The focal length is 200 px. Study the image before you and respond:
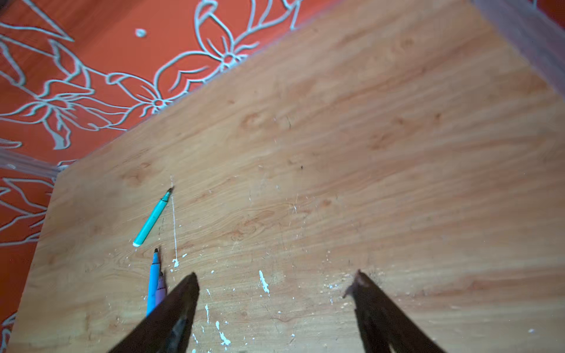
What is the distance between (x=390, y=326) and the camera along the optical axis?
0.07 meters

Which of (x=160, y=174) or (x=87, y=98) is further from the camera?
(x=87, y=98)

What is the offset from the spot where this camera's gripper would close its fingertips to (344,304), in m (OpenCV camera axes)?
(0.080, 0.093, 0.132)

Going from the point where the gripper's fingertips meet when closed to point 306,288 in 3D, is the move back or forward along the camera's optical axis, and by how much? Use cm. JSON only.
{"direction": "forward", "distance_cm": 15.4}

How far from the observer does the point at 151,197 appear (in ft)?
1.41

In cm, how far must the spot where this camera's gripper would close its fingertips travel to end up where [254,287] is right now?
21.0

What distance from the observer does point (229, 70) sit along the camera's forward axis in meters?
0.45

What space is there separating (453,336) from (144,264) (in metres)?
0.46

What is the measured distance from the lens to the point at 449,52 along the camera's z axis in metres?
0.26

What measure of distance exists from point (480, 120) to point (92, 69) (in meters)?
0.69

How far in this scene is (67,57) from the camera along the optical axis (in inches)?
16.12

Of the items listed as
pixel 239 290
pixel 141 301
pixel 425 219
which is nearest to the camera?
pixel 425 219

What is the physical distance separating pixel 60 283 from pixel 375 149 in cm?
73.6

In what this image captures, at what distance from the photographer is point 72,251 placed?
49.1 centimetres

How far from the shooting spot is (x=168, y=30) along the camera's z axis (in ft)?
1.31

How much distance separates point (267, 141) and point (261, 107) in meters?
0.07

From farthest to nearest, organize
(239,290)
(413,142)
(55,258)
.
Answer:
(55,258) > (239,290) > (413,142)

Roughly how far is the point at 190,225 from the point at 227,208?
8.3 cm

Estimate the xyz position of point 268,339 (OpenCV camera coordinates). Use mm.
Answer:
(-10, 199, 248)

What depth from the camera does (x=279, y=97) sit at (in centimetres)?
36.5

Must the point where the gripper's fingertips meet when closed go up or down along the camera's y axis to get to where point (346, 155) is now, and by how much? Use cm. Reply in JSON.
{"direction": "up", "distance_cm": 7.0}

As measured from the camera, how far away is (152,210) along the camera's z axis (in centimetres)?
41.5

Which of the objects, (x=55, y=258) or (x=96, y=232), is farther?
(x=55, y=258)

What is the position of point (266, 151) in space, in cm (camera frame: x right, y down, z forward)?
(-1.6, -3.1, 33.9)

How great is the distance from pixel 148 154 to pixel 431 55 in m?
0.58

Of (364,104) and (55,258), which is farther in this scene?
(55,258)

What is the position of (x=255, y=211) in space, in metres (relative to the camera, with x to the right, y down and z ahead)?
(-0.032, 0.060, 0.312)
